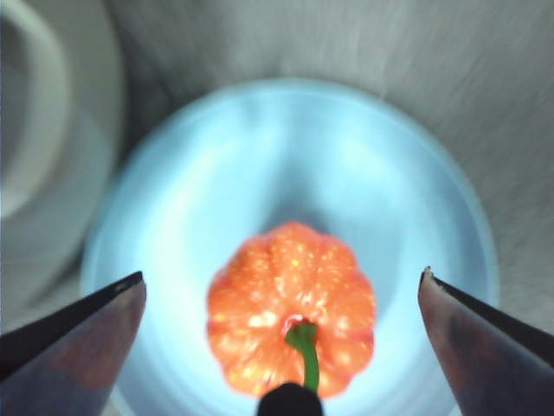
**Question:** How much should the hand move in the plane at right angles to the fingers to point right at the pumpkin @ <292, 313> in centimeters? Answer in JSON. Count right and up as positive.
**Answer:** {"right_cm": 0.4, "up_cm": -2.7}

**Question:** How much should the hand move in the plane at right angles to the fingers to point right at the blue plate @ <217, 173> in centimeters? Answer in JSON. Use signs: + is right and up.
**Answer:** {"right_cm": -3.7, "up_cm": 1.0}

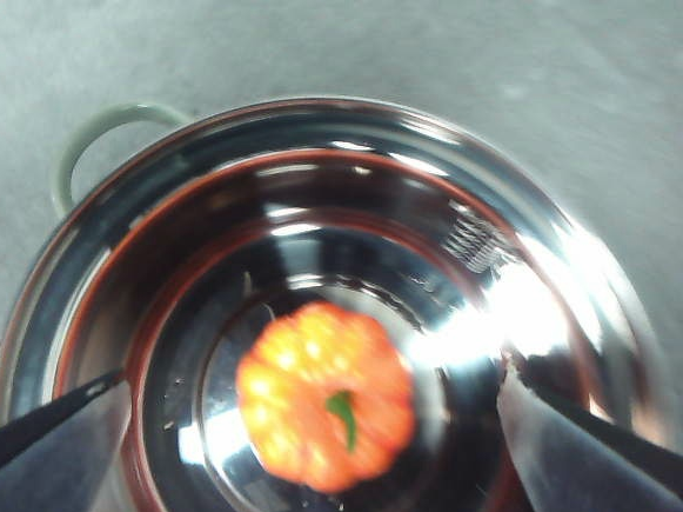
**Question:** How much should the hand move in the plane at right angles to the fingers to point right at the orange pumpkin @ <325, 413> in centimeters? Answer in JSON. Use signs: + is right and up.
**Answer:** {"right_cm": 0.4, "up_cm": -5.3}

